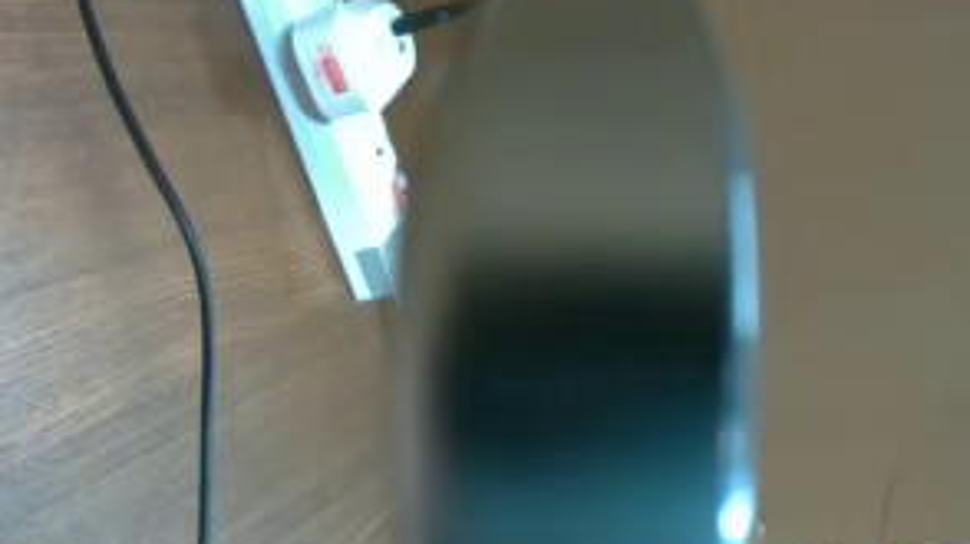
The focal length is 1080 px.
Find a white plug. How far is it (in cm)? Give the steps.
Pixel: (354, 57)
Edge pixels: (339, 1), (372, 111)
Span in pixels = √((372 − 339)² + (111 − 1)²) = 115 px
Actual span ≈ 5.1 cm
Depth = focal length × actual span / span in pixels = 1080 × 5.1 / 115 = 47.9 cm
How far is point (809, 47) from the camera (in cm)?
83.6
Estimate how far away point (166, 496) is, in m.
0.410
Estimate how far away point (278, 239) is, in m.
0.499
